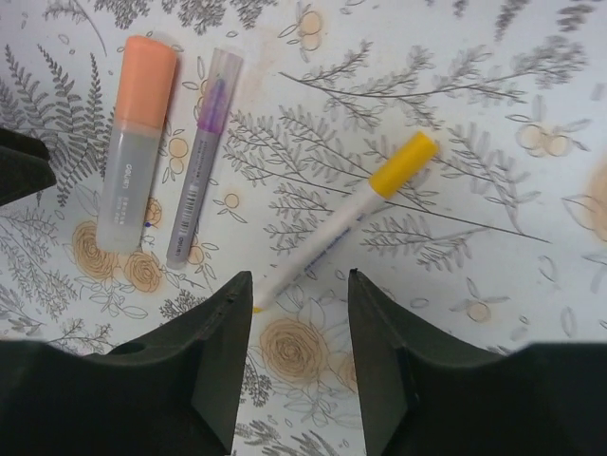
**Left or right: which lateral move takes the gripper away from the yellow pen @ <420, 149>?**
left

**With the orange cap @ <148, 62> as the reference, is the yellow pen @ <420, 149> to its left or right in the image?**
right

**Is the purple pen @ <226, 64> farther left than the robot hand? Return a boolean.**
true

**Which vertical direction in the frame gets the purple pen @ <226, 64> over to the yellow pen @ <420, 149>?**
down

**Moving 4 centimetres along the pointing direction, do the gripper's fingertips overshoot the orange cap @ <148, 62>? Return a boolean.**
false

